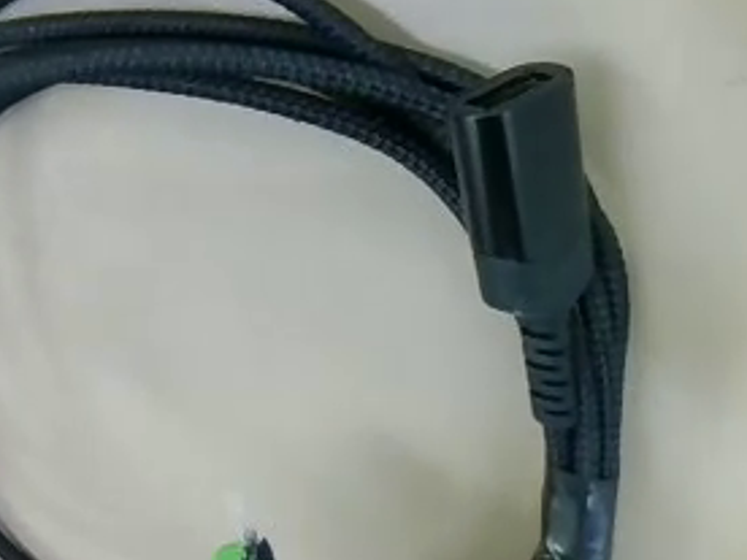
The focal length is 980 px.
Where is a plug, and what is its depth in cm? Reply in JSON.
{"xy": [521, 182], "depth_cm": 12.1}
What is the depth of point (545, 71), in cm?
12.1
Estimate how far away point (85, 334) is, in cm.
17.8
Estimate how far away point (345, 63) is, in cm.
13.8
